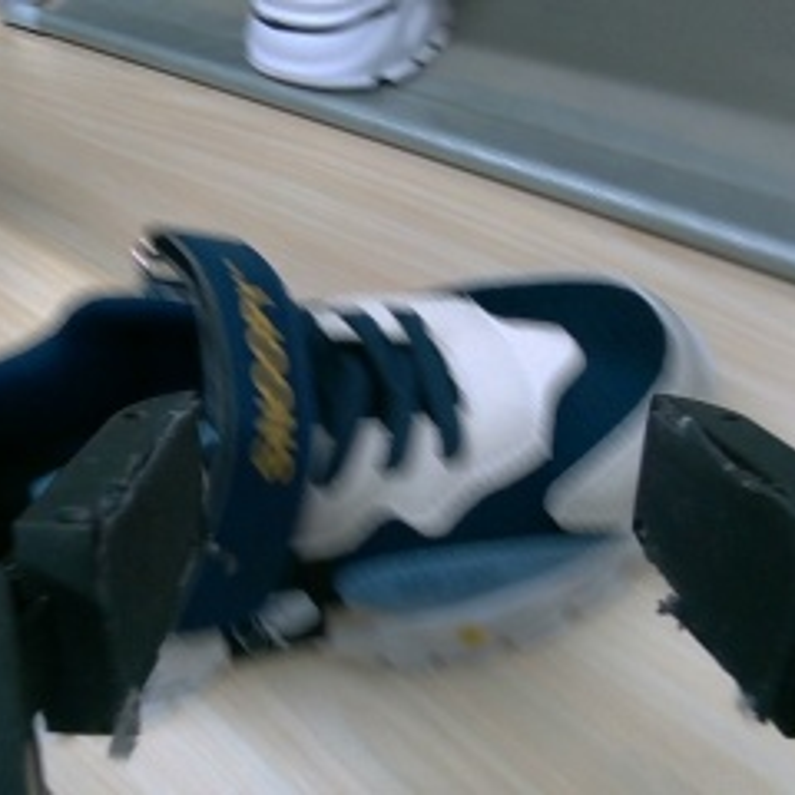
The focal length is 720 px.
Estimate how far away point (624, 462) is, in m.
0.165
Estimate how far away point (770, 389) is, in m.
0.210
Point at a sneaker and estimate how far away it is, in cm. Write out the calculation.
Location: (346, 44)
Edge pixels: (246, 44), (445, 44)
Size in the image = 445 - 246 = 199 px
Real size ≈ 8.4 cm
Distance = focal length · real size / size in the image = 720 · 8.4 / 199 = 30.4 cm
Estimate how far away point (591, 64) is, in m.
0.285
